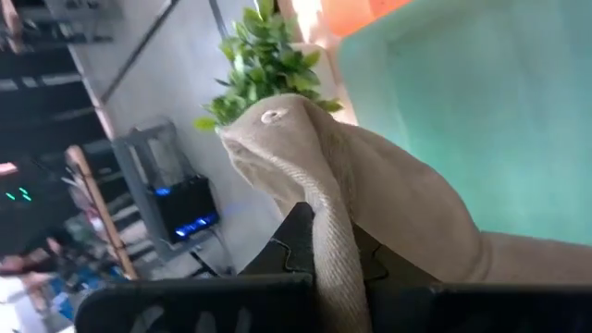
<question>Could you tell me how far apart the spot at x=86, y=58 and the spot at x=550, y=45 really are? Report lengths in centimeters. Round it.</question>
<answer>469 centimeters</answer>
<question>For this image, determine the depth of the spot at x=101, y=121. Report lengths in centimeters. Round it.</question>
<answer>346 centimeters</answer>
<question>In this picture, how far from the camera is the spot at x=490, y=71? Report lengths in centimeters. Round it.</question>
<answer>27 centimeters</answer>
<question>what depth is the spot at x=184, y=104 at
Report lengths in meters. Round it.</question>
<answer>2.58 meters</answer>
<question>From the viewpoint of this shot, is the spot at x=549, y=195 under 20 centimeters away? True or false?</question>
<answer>False</answer>
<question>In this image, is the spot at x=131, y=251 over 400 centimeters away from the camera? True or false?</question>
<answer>False</answer>
